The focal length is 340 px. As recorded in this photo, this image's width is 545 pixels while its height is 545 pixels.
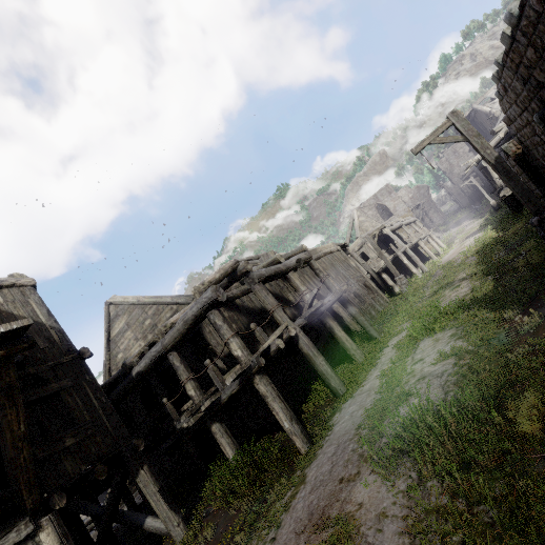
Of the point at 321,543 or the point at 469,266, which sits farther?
the point at 469,266

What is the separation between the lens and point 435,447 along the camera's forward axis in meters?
4.41

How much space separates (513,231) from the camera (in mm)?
16021

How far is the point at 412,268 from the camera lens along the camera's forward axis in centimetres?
2602

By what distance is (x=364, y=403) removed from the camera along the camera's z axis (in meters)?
7.95

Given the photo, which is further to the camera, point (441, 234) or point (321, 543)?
point (441, 234)

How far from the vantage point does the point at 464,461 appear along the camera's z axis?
4148mm

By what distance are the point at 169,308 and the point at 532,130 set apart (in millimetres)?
14642

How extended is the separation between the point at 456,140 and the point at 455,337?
535 cm

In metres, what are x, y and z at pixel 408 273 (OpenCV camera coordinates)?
(12.86, 0.01, 31.12)

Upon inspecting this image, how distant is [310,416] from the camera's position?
1054cm

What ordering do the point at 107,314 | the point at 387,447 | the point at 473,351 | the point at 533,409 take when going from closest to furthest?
the point at 533,409 → the point at 387,447 → the point at 473,351 → the point at 107,314

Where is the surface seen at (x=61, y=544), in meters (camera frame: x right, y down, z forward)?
(-4.08, 5.28, 6.93)

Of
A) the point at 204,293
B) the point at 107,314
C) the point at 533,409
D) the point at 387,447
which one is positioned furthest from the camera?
the point at 107,314

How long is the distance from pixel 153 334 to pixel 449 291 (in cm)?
1225

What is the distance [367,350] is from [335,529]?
8.94 meters

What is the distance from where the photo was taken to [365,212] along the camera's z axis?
49.6 metres

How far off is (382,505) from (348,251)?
74.0 ft

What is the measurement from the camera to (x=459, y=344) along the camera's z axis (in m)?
6.97

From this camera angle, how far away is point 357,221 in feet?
107

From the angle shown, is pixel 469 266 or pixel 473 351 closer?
pixel 473 351

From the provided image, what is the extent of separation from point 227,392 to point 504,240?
14141 mm

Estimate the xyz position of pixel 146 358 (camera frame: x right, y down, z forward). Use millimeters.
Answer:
(-4135, 2820, 11452)
